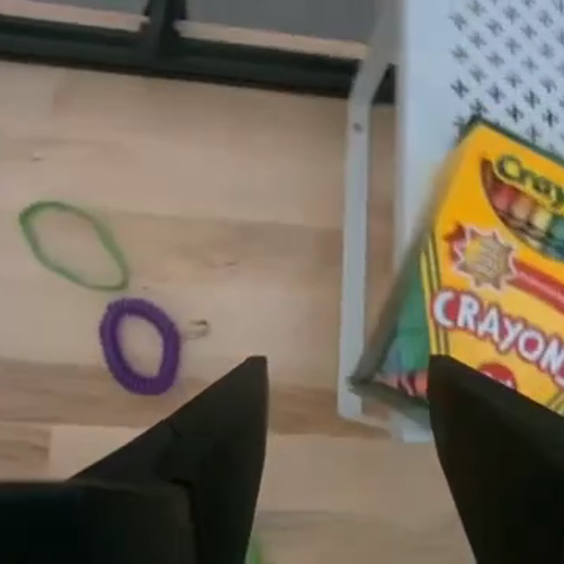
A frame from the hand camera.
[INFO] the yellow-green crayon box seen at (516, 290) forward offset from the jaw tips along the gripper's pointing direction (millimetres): 57
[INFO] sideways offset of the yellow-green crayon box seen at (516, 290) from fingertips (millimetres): 57 right
